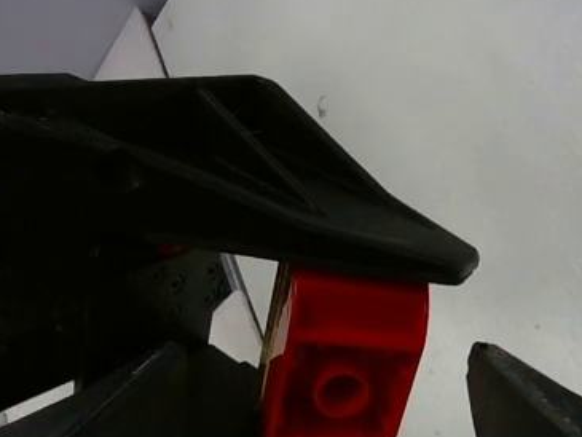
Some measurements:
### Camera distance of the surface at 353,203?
14.7 cm

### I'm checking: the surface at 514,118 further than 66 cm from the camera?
No

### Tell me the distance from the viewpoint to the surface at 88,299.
16.3 cm

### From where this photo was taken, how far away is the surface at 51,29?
72.8 cm

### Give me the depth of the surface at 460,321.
36.0 cm

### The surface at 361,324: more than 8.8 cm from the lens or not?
Yes

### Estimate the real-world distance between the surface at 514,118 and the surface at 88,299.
27.6 cm

